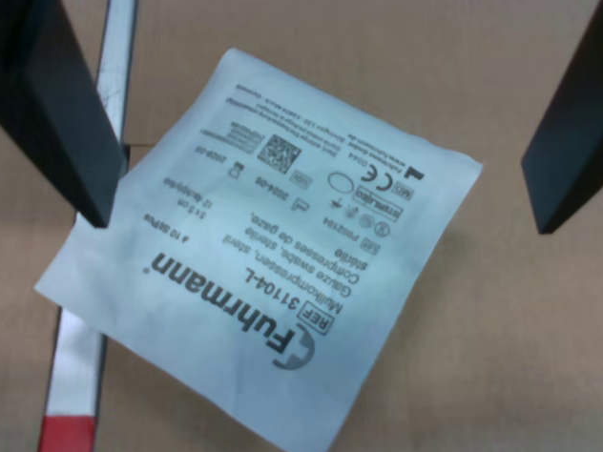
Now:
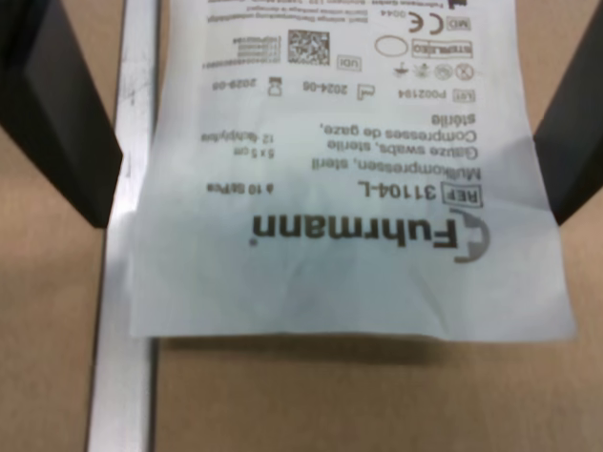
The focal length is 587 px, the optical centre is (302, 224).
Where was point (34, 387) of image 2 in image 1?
[12, 324]
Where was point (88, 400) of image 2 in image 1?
[53, 336]
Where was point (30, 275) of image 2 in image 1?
[14, 238]
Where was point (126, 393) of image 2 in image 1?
[83, 333]
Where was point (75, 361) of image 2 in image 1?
[46, 307]
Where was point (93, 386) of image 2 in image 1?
[58, 326]
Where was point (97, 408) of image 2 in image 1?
[60, 343]
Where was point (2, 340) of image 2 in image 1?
out of view
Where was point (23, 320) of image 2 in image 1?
[6, 273]
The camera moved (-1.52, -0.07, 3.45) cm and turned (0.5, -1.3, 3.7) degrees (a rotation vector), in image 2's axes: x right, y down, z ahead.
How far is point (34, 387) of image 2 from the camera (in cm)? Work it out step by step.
In image 1: (12, 324)
Lens distortion: small
With the camera's turn undone = (12, 324) rotated by (-0.5, 1.3, -3.7) degrees = (35, 346)
Disparity in y = 346 - 387 = -41 px
Pixels from centre = 346 - 224 = 122 px
Depth = (focal length × move down - pixels from centre × move ahead) / disparity = (587 × (-0.07) - 122 × 3.45) / (-41) = (-41.09 - 420.9) / (-41) = -461.99 / (-41) = 11.3 cm
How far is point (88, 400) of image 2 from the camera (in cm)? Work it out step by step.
In image 1: (53, 336)
Lens distortion: small
With the camera's turn undone = (53, 336) rotated by (-0.5, 1.3, -3.7) degrees = (76, 356)
Disparity in y = 356 - 400 = -44 px
Pixels from centre = 356 - 224 = 132 px
Depth = (focal length × move down - pixels from centre × move ahead) / disparity = (587 × (-0.07) - 132 × 3.45) / (-44) = (-41.09 - 455.4) / (-44) = -496.49 / (-44) = 11.3 cm
